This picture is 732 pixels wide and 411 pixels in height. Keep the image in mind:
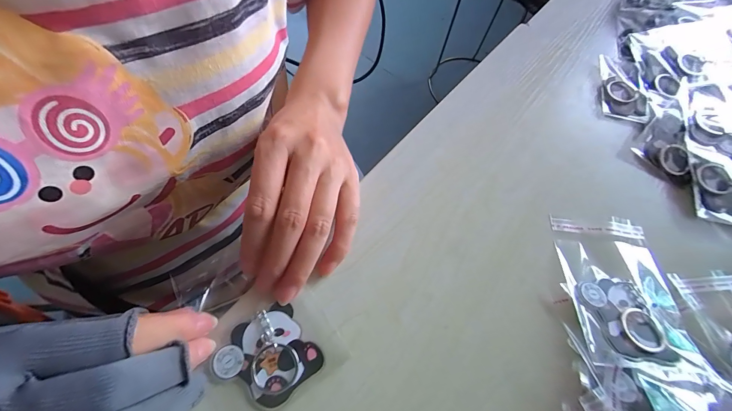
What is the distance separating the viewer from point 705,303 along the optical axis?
22.0cm

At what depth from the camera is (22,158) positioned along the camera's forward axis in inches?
5.97

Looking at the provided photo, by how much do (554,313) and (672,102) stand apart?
0.234m

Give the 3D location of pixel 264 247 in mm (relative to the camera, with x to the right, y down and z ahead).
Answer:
(-57, 23, 180)

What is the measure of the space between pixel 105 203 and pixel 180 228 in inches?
2.87

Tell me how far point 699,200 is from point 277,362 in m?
0.330

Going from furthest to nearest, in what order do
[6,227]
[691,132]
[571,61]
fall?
[571,61], [691,132], [6,227]

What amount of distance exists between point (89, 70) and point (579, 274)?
30.4 cm

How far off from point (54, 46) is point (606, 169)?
0.365 m

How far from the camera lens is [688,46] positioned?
0.383 metres

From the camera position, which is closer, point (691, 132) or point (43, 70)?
point (43, 70)

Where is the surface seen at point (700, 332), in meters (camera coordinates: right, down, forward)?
(0.215, 0.082, 0.207)

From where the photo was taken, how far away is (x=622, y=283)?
0.216 metres

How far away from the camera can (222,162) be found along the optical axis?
9.22 inches

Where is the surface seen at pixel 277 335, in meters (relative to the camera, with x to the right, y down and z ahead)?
(-0.051, 0.075, 0.186)

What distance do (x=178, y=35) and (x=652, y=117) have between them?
1.194 feet

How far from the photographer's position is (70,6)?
5.38 inches

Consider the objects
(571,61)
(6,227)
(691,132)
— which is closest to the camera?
(6,227)

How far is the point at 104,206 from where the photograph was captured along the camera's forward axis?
0.186m

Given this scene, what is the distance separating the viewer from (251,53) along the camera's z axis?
0.648 feet

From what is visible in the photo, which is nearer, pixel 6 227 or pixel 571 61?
pixel 6 227

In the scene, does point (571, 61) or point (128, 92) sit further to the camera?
point (571, 61)

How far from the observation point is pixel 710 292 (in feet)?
0.736
